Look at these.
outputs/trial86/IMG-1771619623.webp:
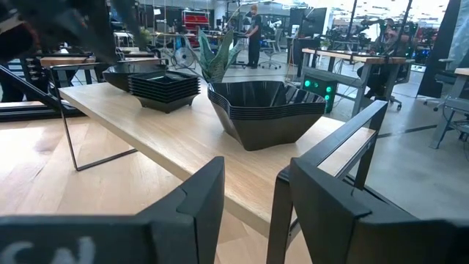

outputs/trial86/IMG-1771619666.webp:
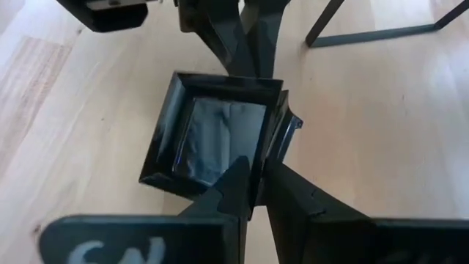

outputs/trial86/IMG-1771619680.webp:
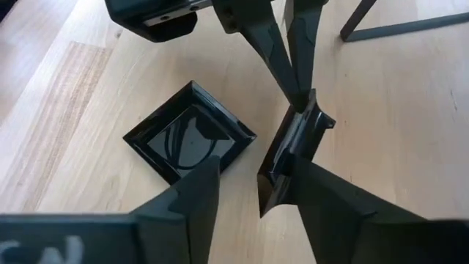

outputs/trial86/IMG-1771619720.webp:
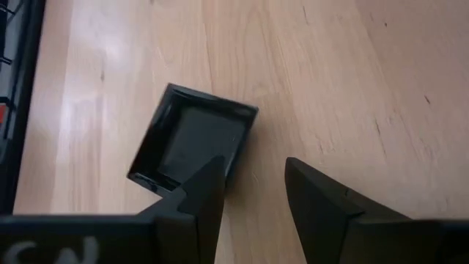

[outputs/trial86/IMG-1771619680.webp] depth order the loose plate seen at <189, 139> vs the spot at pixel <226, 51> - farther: The spot at pixel <226, 51>.
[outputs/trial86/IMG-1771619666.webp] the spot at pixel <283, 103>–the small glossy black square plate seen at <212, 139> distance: 39 mm.
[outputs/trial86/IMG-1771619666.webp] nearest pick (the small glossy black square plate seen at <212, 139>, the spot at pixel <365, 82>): The small glossy black square plate seen at <212, 139>.
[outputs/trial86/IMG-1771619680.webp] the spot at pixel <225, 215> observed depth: 157 mm.
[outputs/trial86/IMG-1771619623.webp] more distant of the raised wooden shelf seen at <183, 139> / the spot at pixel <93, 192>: The spot at pixel <93, 192>.
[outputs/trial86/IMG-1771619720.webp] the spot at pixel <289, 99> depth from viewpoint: 137 mm.
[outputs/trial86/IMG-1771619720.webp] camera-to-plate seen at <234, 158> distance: 124 mm.
